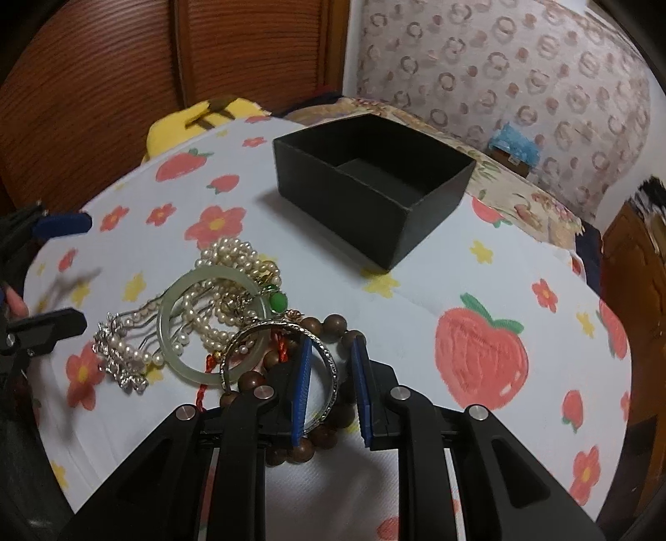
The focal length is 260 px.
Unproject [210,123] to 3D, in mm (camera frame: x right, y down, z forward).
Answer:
(-323, -421, 534)

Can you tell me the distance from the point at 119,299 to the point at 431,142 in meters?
0.308

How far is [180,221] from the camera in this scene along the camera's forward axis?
0.669ft

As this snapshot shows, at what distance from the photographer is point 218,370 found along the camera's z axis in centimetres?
13.2

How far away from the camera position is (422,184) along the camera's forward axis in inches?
9.33

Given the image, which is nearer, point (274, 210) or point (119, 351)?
point (119, 351)

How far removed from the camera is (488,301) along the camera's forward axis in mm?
167

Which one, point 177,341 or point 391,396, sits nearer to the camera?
point 391,396

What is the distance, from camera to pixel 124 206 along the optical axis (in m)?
0.222

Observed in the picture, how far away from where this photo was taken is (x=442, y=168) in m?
0.213

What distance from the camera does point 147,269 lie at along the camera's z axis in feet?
0.559

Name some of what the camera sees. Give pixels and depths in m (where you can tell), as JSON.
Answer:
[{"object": "wooden bead bracelet", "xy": [333, 324]}, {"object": "pearl necklace", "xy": [233, 258]}, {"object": "empty black box", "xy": [375, 208], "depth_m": 0.149}, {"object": "pale green bangle", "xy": [174, 333]}, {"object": "silver bangle", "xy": [329, 366]}]

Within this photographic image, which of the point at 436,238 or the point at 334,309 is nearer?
the point at 334,309

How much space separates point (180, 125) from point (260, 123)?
32.6 centimetres

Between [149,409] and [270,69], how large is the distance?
116.3cm

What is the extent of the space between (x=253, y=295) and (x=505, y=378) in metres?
0.170

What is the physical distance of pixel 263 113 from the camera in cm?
60.3

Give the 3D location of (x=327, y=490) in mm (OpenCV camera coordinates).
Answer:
(-2, 106, 97)
